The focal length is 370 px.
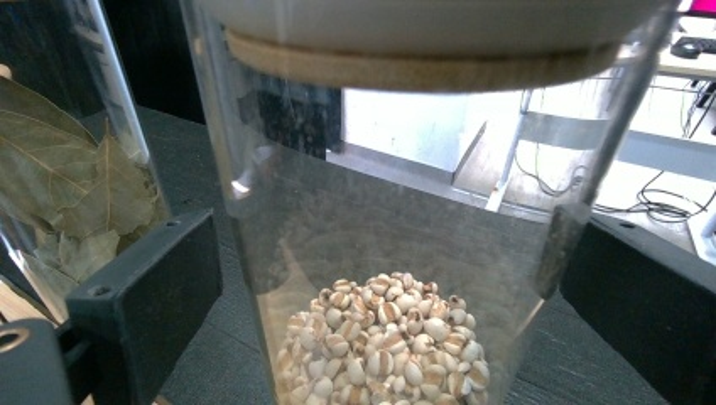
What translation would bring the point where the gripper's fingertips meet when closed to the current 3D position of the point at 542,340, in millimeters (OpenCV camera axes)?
(78, 56, 57)

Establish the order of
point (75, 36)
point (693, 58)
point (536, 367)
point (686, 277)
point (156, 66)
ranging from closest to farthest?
point (686, 277) → point (75, 36) → point (536, 367) → point (693, 58) → point (156, 66)

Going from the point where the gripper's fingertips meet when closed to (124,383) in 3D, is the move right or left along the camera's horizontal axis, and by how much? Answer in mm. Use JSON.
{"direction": "left", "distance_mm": 48}

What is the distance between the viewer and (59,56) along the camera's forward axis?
0.130 metres

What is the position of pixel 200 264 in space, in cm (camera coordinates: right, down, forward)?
(-3.5, 1.4, 8.2)

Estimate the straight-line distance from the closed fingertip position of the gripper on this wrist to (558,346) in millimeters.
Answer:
115

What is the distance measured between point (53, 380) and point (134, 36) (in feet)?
4.639

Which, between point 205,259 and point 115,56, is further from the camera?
point 115,56

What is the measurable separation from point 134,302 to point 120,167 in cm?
11.6

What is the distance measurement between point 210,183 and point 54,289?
0.428 ft

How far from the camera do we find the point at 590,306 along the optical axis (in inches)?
3.31

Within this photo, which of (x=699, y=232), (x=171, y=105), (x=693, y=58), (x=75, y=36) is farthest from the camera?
(x=699, y=232)

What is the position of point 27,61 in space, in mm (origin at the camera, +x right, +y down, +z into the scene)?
(-114, -49, 126)

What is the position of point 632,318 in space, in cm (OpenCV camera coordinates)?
(5.7, 2.4, 7.4)

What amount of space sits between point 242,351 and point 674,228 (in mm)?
1981

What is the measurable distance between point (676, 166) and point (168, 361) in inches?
75.73

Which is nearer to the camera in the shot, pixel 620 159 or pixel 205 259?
pixel 205 259

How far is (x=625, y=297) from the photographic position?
0.076m

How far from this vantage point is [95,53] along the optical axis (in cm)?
13.6

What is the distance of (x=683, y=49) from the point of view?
1084mm

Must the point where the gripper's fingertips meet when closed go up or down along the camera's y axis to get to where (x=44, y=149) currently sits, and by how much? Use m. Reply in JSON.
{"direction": "up", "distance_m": 0.029}

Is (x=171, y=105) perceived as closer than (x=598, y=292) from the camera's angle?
No

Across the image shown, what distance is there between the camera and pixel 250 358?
0.527ft

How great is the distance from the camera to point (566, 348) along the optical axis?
16.6cm

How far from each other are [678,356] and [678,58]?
1.408 meters

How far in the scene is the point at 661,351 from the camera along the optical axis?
69mm

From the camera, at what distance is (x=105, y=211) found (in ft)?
0.504
